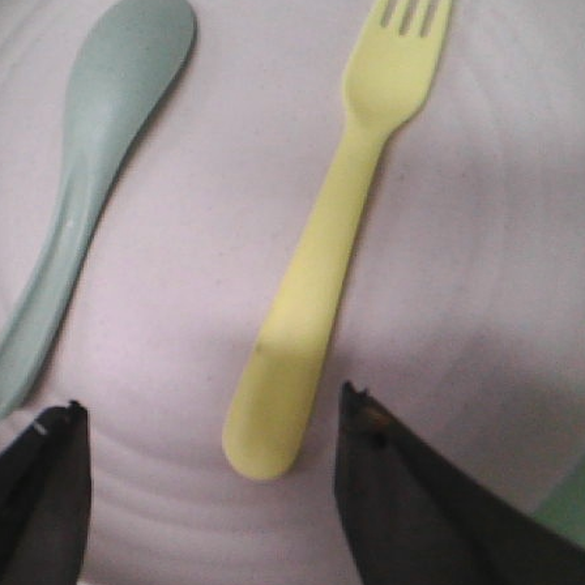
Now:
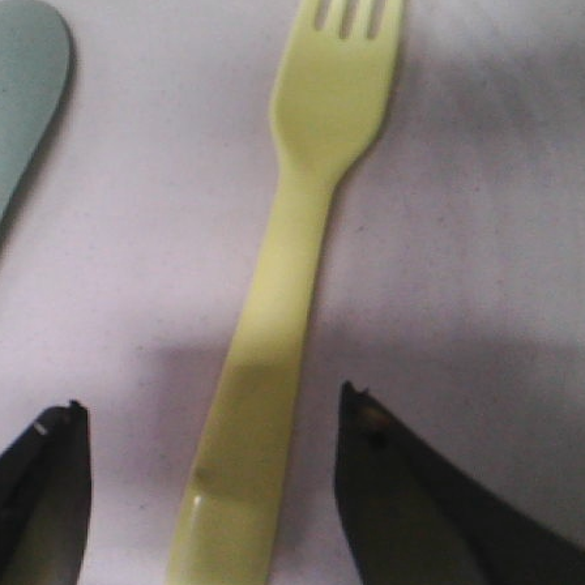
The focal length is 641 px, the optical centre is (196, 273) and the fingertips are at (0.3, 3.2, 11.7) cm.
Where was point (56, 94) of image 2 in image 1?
[180, 61]
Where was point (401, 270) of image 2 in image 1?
[429, 214]
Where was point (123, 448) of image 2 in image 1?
[199, 331]
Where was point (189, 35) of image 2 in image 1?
[285, 26]
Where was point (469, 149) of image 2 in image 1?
[490, 127]
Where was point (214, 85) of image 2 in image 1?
[300, 63]
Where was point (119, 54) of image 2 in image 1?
[230, 36]
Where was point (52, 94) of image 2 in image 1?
[179, 59]
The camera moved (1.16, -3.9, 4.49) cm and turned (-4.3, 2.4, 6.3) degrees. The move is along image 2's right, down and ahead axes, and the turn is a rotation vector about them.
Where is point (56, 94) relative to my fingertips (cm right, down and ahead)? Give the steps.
In image 1: (180, 61)
Lens distortion: small
Corrected for the turn = (180, 61) rotated by (4.3, -2.4, -6.3) degrees = (126, 10)
Parallax in y = 10 − 94 = -84 px
Pixels from centre = 10 − 273 = -263 px
Depth = (focal length × move down − pixels from centre × move ahead) / parallax = (641 × (-3.9) − (-263) × 4.49) / (-84) = (-2499.9 − (-1180.87)) / (-84) = -1319.03 / (-84) = 15.7 cm
Right of the camera = (x − centre x) × depth / focal length = (56 − 196) × 15.7 / 641 = -3.4 cm
Down from the camera = (y − centre y) × depth / focal length = (94 − 273) × 15.7 / 641 = -4.4 cm
Offset = (right, down, depth) − fingertips = (-3.4, -4.4, 15.7) − (0.3, 3.2, 11.7) = (-3.7, -7.6, 4.0) cm
Would closing now pinch that exact spot? no
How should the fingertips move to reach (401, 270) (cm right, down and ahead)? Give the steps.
In image 1: (429, 214)
Lens distortion: small
Corrected for the turn = (429, 214) rotated by (4.3, -2.4, -6.3) degrees = (391, 143)
Parallax in y = 143 − 270 = -127 px
Pixels from centre = 143 − 273 = -130 px
Depth = (focal length × move down − pixels from centre × move ahead) / parallax = (641 × (-3.9) − (-130) × 4.49) / (-127) = (-2499.9 − (-583.7)) / (-127) = -1916.2 / (-127) = 15.1 cm
Right of the camera = (x − centre x) × depth / focal length = (401 − 196) × 15.1 / 641 = 4.8 cm
Down from the camera = (y − centre y) × depth / focal length = (270 − 273) × 15.1 / 641 = -0.1 cm
Offset = (right, down, depth) − fingertips = (4.8, -0.1, 15.1) − (0.3, 3.2, 11.7) = (4.5, -3.3, 3.4) cm
Would closing now pinch that exact spot? no
